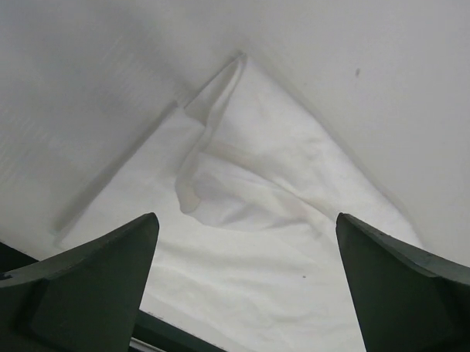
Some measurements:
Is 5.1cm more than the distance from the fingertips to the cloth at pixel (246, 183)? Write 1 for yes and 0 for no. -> 0
